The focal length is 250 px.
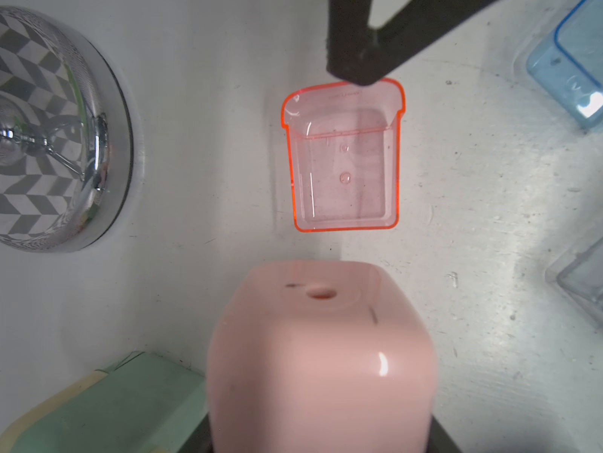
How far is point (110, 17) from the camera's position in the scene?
0.575 feet

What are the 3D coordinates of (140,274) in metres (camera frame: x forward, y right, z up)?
(0.189, -0.123, -0.035)

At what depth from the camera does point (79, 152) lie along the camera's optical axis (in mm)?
169

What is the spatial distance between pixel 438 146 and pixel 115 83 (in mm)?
204

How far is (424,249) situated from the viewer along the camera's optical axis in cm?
14.8

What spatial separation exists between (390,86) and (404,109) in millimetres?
14

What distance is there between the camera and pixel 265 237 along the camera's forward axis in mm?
166

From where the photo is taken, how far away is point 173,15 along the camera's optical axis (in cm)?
16.6

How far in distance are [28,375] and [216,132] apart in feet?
0.91

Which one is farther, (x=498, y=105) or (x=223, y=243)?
(x=223, y=243)

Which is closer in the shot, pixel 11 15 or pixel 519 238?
pixel 519 238

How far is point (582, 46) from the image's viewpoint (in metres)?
0.13

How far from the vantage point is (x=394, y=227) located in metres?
0.15

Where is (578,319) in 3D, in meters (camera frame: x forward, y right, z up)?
(0.136, 0.148, -0.047)

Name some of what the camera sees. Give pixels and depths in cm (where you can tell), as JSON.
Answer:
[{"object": "tray", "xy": [344, 177], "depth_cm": 15.3}, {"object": "pink sharpener", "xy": [320, 353]}]

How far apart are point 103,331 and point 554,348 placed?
0.31m

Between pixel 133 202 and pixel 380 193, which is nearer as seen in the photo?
pixel 380 193

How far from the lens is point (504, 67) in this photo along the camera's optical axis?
134 mm
